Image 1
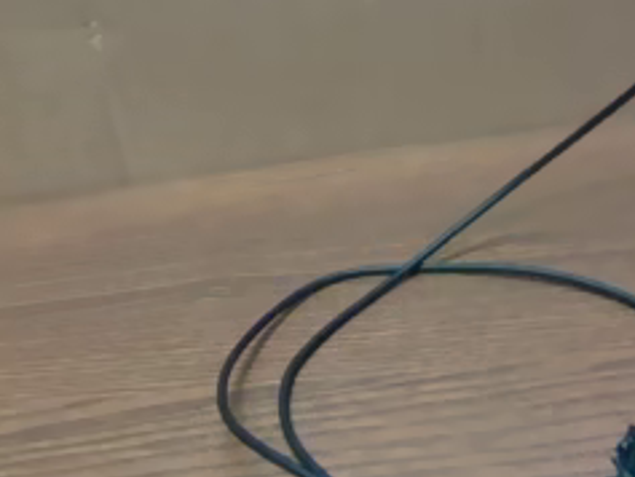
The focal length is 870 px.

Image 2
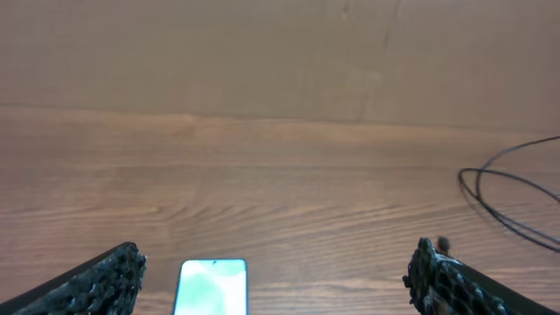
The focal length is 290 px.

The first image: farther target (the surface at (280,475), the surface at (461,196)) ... the surface at (461,196)
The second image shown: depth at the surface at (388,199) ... 46.7 centimetres
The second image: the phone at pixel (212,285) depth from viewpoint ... 31.0 centimetres
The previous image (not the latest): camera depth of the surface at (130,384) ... 43.0 centimetres
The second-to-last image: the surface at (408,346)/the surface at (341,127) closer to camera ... the surface at (408,346)
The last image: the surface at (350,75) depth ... 59.2 centimetres
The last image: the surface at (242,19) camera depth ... 49.9 centimetres
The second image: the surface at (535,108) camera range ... 71.6 centimetres
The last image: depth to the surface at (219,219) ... 39.2 centimetres
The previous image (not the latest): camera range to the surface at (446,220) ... 53.1 centimetres
